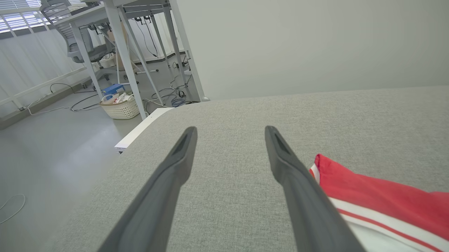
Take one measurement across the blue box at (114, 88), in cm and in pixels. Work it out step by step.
Actual span ≈ 19.6 cm
Opposite edges: (102, 93), (123, 86)
Span in the image = √((123 - 102)² + (93 - 86)²) = 22 px
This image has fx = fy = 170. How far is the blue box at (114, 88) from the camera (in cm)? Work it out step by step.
Depth = focal length × actual span / span in the image = 170 × 19.6 / 22 = 151.5 cm
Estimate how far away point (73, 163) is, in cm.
115.6
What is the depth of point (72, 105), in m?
2.32
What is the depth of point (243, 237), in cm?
18.4
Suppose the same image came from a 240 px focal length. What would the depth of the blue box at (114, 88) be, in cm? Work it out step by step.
Depth = focal length × actual span / span in the image = 240 × 19.6 / 22 = 213.8 cm
